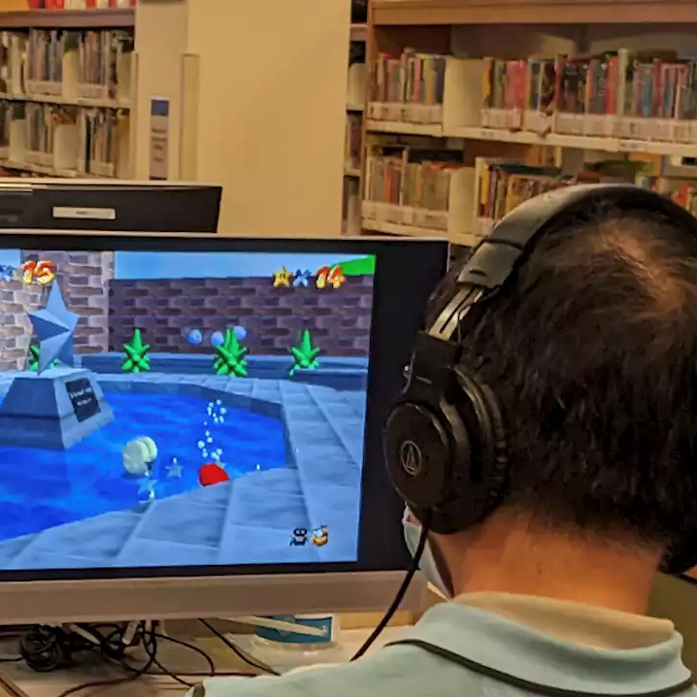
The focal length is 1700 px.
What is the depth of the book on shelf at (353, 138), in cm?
678.5
